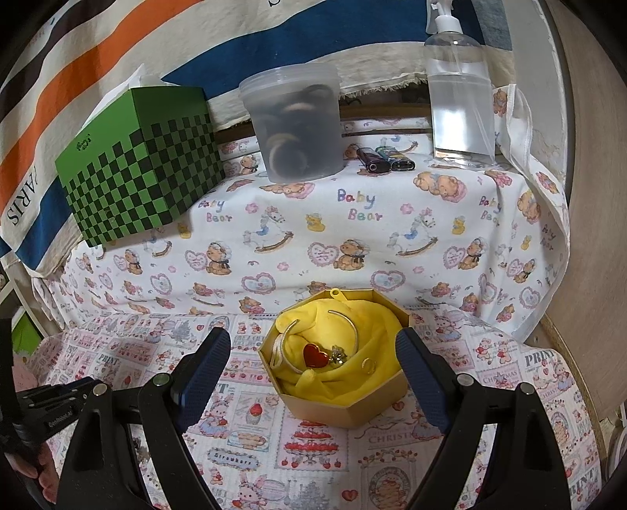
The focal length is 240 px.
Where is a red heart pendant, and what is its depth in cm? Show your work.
Position in the image: (314, 356)
Edges: (303, 355), (328, 355)
Span in the image = 328 − 303 = 25 px
Physical span ≈ 2.1 cm
Depth = focal length × physical span ÷ span in the image = 240 × 2.1 ÷ 25 = 20.2 cm
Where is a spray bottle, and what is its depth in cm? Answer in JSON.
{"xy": [460, 85], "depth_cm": 15.5}
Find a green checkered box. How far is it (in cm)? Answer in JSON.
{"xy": [147, 158], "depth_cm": 15.1}
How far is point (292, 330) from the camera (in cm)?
21.3
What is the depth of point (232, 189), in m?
0.221
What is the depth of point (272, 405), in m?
0.179
